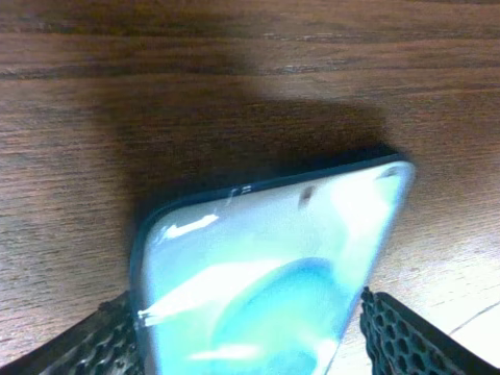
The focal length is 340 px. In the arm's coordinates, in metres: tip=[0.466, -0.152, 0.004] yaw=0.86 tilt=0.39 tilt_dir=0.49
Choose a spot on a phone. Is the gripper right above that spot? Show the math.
Phone: pixel (255, 253)
Spot straight below the gripper: (257, 299)
Gap right in the picture ~ 0.000 m
Gap up in the picture ~ 0.017 m
Picture right, in the arm's axes = (cos(yaw), sin(yaw)) = (cos(0.86), sin(0.86)) = (0.652, 0.758)
Picture up, in the arm's axes = (-sin(yaw), cos(yaw)) = (-0.758, 0.652)
Move = gap right * picture right + gap up * picture up = 0.000 * (0.652, 0.758) + 0.017 * (-0.758, 0.652) = (-0.013, 0.011) m
Target = tip + move = (0.466, -0.152) + (-0.013, 0.011) = (0.453, -0.141) m
Length of the move = sqrt((-0.013)**2 + 0.011**2) = 0.017 m
Lined up (within 0.02 m)? 0.017 < 0.02, so yes
